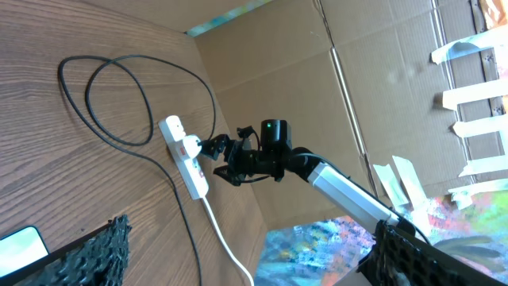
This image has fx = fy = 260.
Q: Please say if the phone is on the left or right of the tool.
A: left
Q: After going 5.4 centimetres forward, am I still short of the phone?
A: yep
